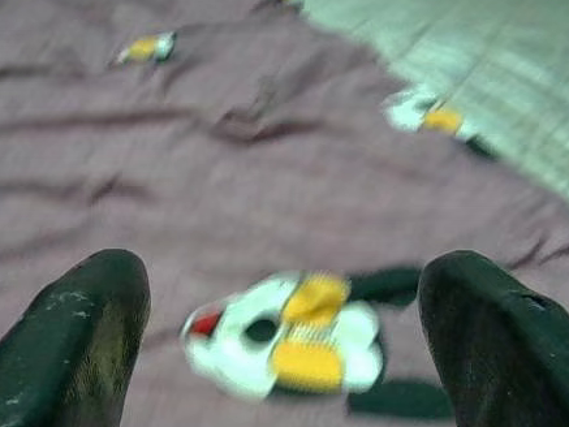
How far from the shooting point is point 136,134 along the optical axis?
0.445 m

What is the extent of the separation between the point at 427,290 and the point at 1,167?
0.380 metres

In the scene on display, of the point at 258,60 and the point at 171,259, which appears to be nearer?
the point at 171,259

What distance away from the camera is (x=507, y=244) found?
33.1 cm

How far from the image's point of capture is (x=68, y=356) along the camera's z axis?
0.202 feet

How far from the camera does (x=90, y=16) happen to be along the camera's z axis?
0.724m

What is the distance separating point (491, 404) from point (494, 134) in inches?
19.64

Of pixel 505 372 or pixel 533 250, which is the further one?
pixel 533 250

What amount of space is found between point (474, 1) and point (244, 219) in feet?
2.561

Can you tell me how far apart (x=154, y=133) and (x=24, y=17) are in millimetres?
409

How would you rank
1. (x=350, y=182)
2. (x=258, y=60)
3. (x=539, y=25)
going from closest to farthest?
1. (x=350, y=182)
2. (x=258, y=60)
3. (x=539, y=25)

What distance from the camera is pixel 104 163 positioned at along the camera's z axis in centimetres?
39.5

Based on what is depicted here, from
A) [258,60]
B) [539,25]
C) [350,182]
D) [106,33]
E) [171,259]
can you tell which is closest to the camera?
[171,259]

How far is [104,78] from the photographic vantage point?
0.550m

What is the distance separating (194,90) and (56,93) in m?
0.139

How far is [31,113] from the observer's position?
477 millimetres

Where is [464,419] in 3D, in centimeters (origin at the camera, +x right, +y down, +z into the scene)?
(3.0, 3.4, 8.7)

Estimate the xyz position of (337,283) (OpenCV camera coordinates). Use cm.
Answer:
(2.9, 3.9, 29.3)

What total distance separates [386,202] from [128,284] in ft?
0.991

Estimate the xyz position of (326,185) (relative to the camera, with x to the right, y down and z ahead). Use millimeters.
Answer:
(30, -20, 391)

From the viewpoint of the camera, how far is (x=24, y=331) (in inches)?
2.58

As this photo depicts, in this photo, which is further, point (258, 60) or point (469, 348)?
point (258, 60)

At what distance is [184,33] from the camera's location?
654 mm
